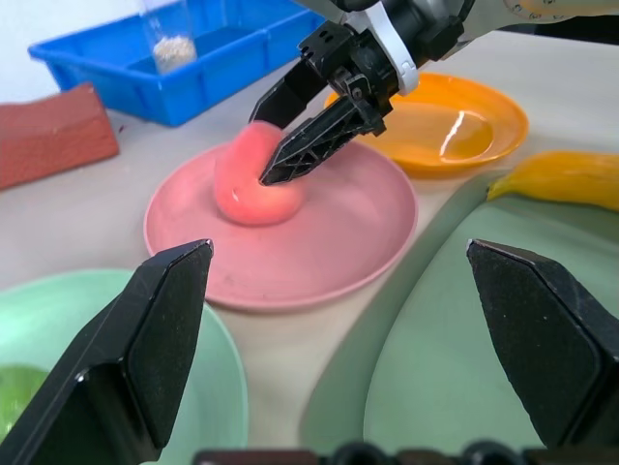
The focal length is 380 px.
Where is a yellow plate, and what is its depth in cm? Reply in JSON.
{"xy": [455, 125], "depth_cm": 39.4}
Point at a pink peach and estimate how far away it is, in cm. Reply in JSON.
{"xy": [252, 175], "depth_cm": 26.8}
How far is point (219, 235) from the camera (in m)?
0.276
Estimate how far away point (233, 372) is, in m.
0.185
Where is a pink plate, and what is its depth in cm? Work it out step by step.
Pixel: (368, 238)
Edge pixels: (143, 229), (415, 225)
Size in pixels = sqrt((415 - 143)^2 + (229 - 225)^2) = 272 px
Physical size ≈ 18.3 cm
Distance = focal length * physical size / size in pixels = 380 * 18.3 / 272 = 25.6 cm
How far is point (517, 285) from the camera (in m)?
0.081
